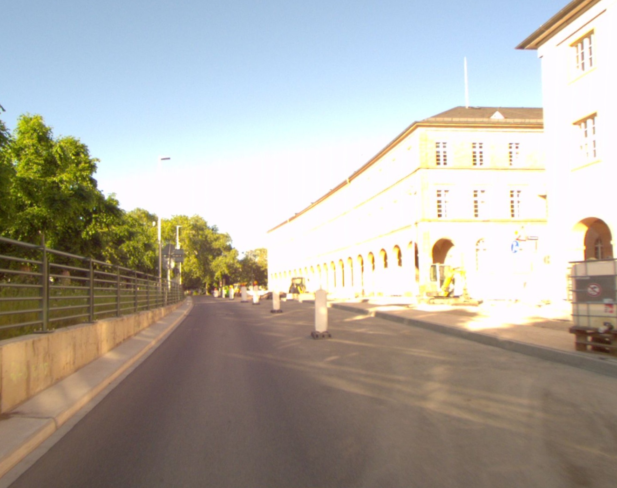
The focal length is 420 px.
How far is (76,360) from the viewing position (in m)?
6.05

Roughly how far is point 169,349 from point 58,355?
14.1ft

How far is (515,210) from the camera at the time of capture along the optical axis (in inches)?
1744

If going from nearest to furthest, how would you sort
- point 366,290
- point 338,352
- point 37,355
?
point 37,355, point 338,352, point 366,290

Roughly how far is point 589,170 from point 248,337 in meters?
17.6

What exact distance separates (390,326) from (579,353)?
239 inches

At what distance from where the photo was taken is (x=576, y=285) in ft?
24.2

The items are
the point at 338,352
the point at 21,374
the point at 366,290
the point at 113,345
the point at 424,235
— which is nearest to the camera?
the point at 21,374

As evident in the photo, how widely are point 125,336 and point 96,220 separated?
1998 cm

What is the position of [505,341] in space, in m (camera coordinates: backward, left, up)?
(-9.34, -3.90, -2.03)

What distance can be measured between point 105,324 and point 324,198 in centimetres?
5315

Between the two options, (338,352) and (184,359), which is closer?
(184,359)

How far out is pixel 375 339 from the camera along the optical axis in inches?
423

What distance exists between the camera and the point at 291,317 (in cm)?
1679

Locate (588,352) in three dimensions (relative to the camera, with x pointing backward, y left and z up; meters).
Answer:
(-7.37, -4.28, -1.74)

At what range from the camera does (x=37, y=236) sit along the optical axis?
1974 centimetres

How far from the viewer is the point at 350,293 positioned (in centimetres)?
4072

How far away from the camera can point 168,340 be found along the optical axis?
1106cm

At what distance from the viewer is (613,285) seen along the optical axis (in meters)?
6.84

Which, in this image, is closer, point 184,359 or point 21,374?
point 21,374

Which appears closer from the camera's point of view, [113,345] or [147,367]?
[147,367]

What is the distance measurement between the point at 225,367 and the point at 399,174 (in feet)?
112

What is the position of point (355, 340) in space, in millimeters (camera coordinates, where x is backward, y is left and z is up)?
(-10675, -1069, -2412)
